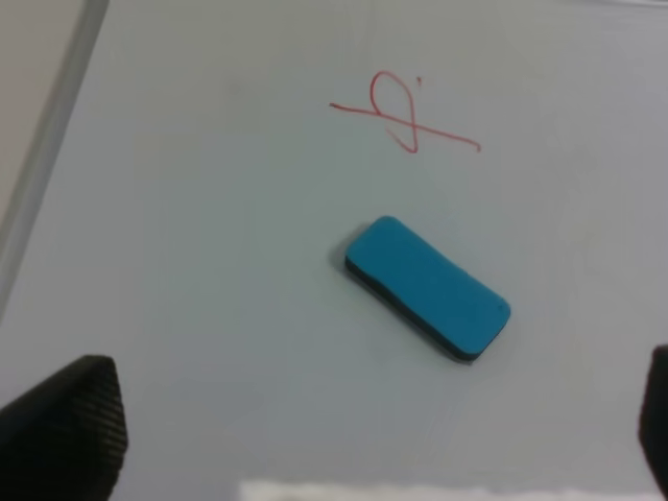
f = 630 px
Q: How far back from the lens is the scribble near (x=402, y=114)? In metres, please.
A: The depth is 0.483 m.
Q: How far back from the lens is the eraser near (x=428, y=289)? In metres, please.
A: The depth is 0.406 m.
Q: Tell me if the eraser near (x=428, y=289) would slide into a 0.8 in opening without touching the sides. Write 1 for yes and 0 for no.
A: 0
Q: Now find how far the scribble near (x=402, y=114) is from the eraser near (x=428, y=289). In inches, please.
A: 5.9 in or so.
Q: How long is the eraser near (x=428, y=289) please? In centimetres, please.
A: Best guess, 10.8 cm.
